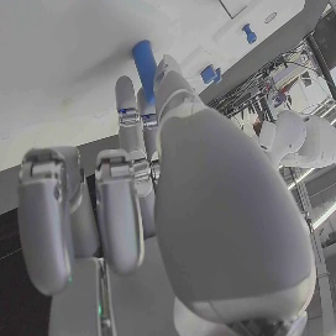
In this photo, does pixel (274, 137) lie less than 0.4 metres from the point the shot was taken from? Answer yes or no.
yes
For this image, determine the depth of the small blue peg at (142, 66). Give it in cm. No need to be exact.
12 centimetres
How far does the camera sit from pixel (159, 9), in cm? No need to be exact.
10 centimetres
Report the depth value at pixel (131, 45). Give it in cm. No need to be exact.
13 centimetres
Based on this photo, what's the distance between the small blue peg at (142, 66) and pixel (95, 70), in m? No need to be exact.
0.05 metres
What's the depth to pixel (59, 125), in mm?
181 millimetres
